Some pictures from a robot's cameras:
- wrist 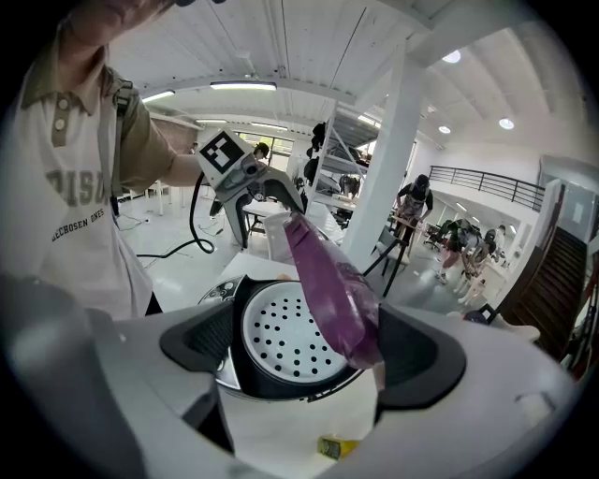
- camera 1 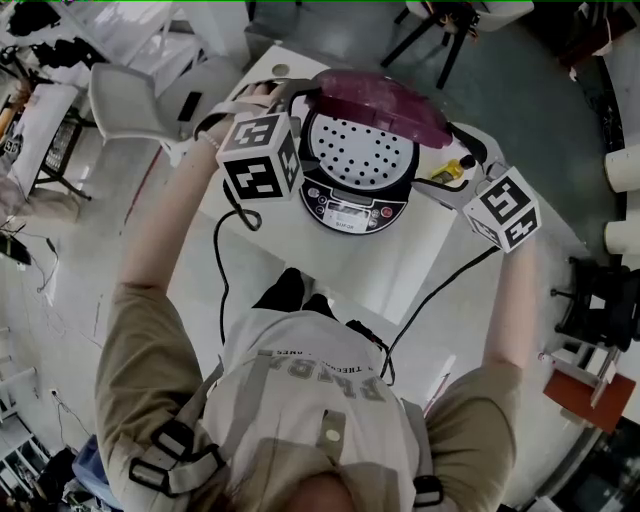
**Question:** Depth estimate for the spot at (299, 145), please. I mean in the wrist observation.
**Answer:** 16.8 feet.

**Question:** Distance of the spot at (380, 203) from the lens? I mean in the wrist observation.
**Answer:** 3.6 feet.

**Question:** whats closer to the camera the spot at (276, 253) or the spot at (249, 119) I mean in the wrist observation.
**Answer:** The spot at (276, 253).

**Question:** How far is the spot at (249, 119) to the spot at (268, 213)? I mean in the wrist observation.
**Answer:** 13.9 feet.

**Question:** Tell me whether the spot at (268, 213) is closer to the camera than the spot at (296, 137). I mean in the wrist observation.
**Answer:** Yes.

